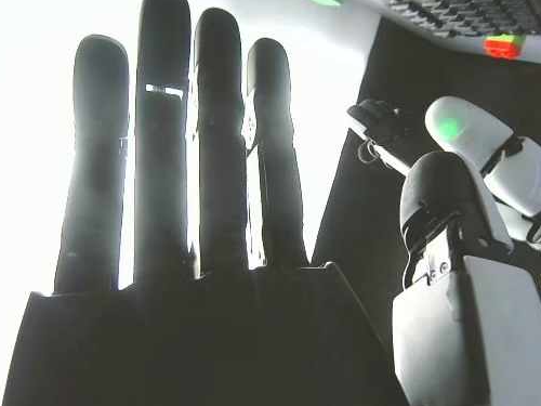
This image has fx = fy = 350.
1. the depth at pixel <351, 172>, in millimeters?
594
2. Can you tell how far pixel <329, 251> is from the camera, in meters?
0.620
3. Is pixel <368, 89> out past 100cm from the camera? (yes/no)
no
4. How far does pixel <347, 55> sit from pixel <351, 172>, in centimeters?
18.5
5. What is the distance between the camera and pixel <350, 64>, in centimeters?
53.1
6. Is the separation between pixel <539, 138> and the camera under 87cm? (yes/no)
yes
